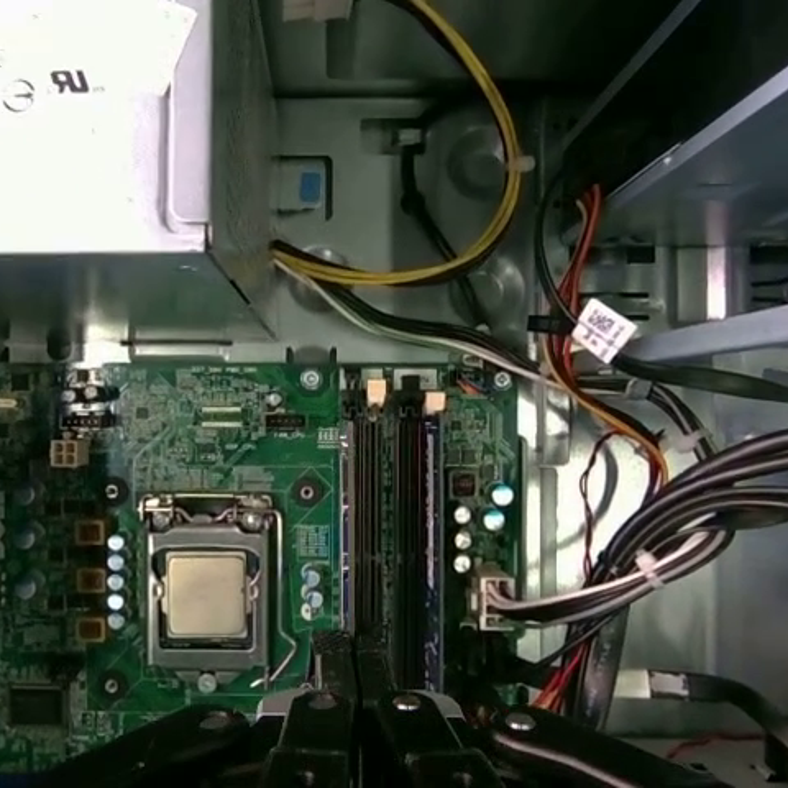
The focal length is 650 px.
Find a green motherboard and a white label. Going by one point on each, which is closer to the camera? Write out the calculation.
Green motherboard: pixel (135, 537), depth ≈ 24.8 cm
White label: pixel (601, 332), depth ≈ 17.0 cm
Compare the depths: 17.0 < 24.8
Closer to the camera: white label
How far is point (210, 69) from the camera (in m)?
0.110
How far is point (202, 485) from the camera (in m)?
0.249
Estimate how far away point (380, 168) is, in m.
0.260
